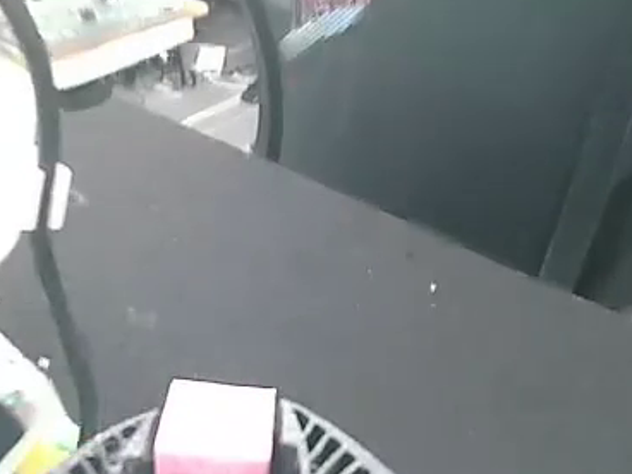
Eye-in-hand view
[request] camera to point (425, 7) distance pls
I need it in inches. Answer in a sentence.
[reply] Measured from the camera, point (425, 7) is 27.1 inches away.
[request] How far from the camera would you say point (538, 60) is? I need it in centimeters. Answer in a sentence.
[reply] The camera sees point (538, 60) at a depth of 66.0 centimeters.
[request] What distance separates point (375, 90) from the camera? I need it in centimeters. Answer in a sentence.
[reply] Point (375, 90) is at a depth of 75.4 centimeters.
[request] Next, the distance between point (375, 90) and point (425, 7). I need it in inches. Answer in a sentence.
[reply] A string stretched from point (375, 90) to point (425, 7) would measure 3.7 inches.
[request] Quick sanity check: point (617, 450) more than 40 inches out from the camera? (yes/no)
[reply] no
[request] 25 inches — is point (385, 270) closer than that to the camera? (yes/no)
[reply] yes
